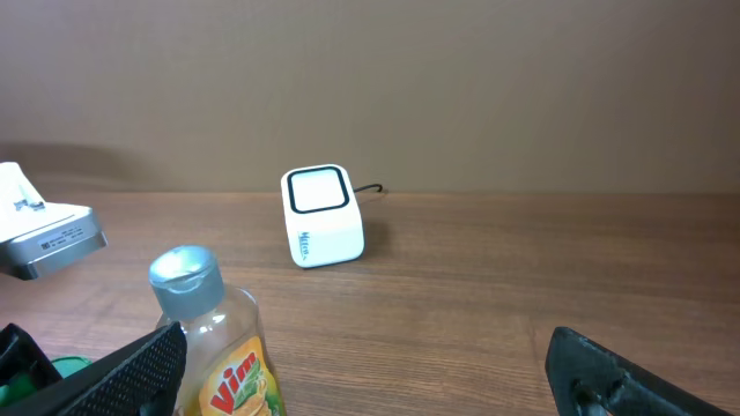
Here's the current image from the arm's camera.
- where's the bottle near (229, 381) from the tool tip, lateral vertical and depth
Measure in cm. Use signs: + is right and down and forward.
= [-7.0, 8.9, 6.4]
